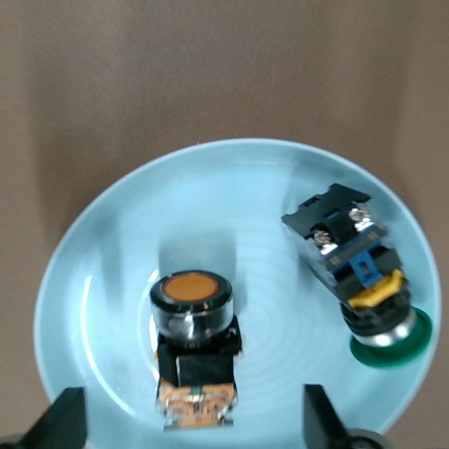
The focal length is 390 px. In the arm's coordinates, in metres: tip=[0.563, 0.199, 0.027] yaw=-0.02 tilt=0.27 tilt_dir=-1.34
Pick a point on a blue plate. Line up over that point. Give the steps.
Blue plate: at (203, 207)
Where the gripper would land: (196, 386)
Offset right in the image ~ 0.007 m
Offset up in the image ~ 0.071 m
Image right, in the arm's axes = (cos(yaw), sin(yaw)) = (cos(-0.02), sin(-0.02)) = (1.000, -0.020)
Image up, in the arm's axes = (-sin(yaw), cos(yaw)) = (0.020, 1.000)
Move = offset right * image right + offset up * image up = 0.007 * (1.000, -0.020) + 0.071 * (0.020, 1.000) = (0.008, 0.071) m
Goal = tip + move = (0.563, 0.199) + (0.008, 0.071) = (0.571, 0.270) m
Distance to move = sqrt(0.008**2 + 0.071**2) = 0.071 m
Lined up to begin with (within 0.02 m)? 0.071 >= 0.02, so no
